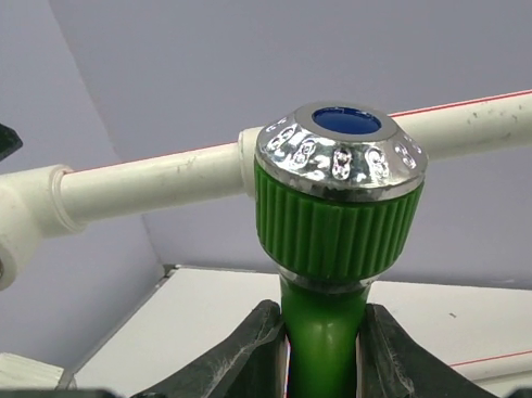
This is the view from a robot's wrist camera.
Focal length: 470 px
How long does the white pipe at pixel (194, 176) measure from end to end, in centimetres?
Approximately 8.4 cm

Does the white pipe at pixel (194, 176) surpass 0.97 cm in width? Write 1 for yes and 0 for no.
1

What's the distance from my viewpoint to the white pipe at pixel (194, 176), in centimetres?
Approximately 20.9 cm

